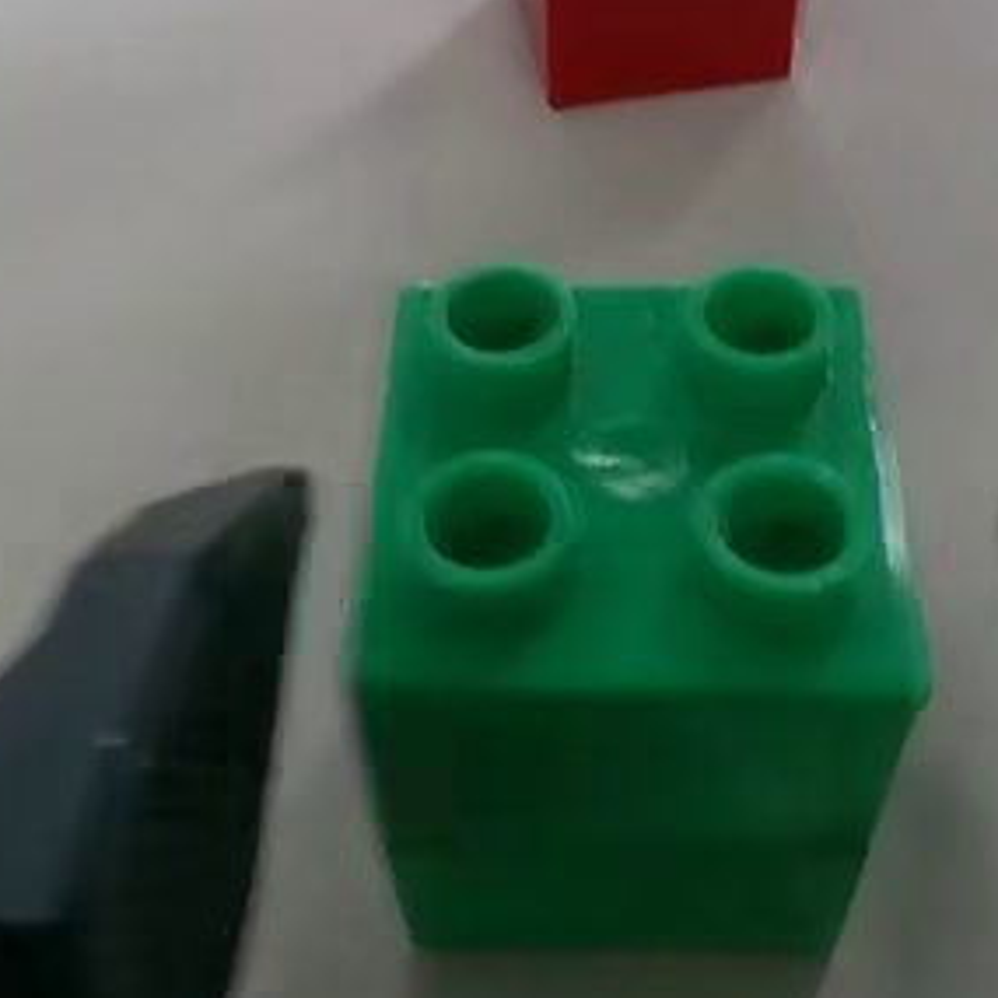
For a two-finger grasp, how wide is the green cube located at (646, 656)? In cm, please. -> 3.2 cm
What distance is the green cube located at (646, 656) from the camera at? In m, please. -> 0.079 m
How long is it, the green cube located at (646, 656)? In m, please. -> 0.046 m
